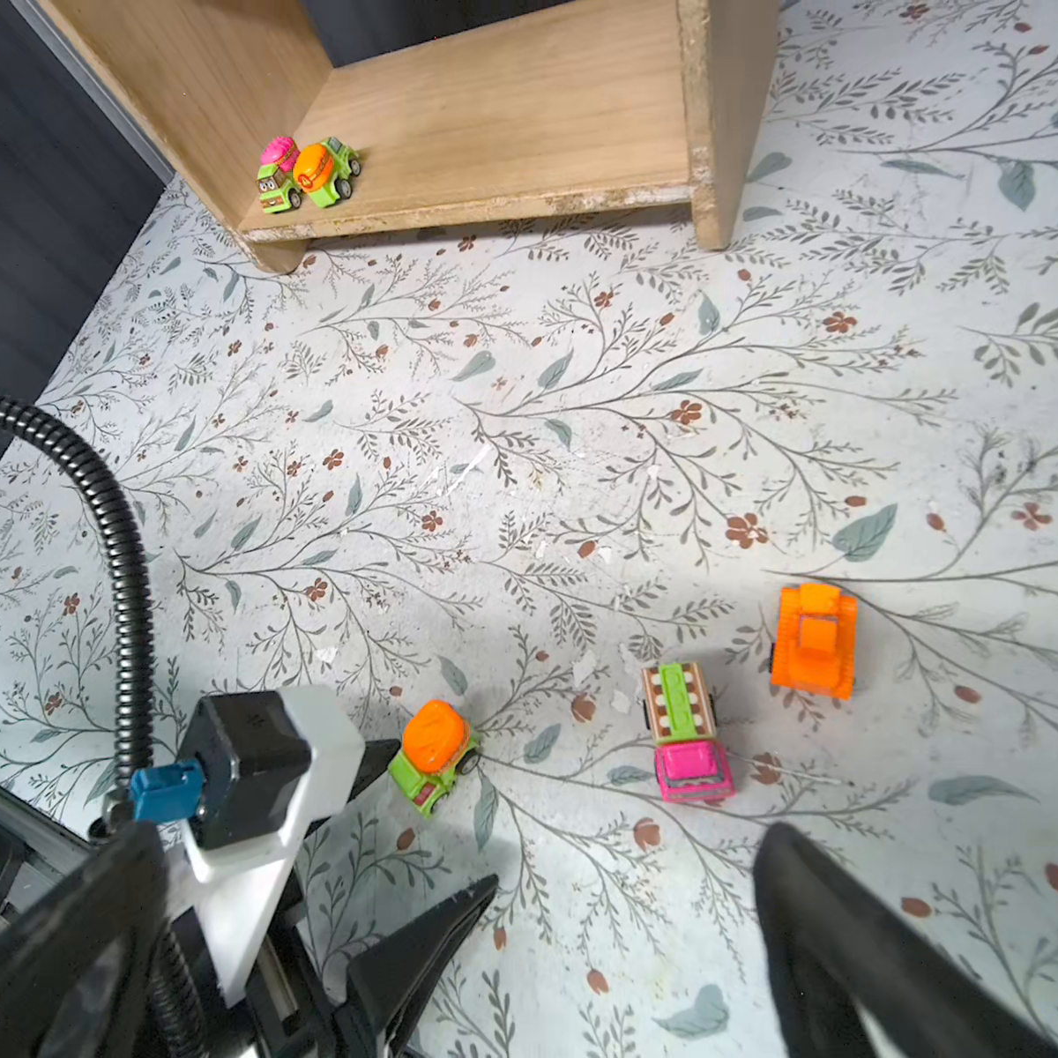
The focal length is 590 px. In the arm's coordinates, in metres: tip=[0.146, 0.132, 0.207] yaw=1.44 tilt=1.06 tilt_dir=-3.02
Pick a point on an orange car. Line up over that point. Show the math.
Orange car: pixel (817, 611)
Spot straight below the gripper: (644, 876)
Gap right in the image ≈ 0.089 m
Gap up in the image ≈ 0.088 m
Image right, in the arm's axes = (cos(yaw), sin(yaw)) = (cos(1.44), sin(1.44)) = (0.130, 0.991)
Image up, in the arm's axes = (-sin(yaw), cos(yaw)) = (-0.991, 0.130)
Move = gap right · image right + gap up · image up = 0.089 · (0.130, 0.991) + 0.088 · (-0.991, 0.130) = (-0.076, 0.100) m
New position = tip + move = (0.146, 0.132) + (-0.076, 0.100) = (0.070, 0.232) m
Distance to move = √((-0.076)² + 0.100²) = 0.126 m
Lined up already (within 0.02 m)? 0.126 ≥ 0.02, so no
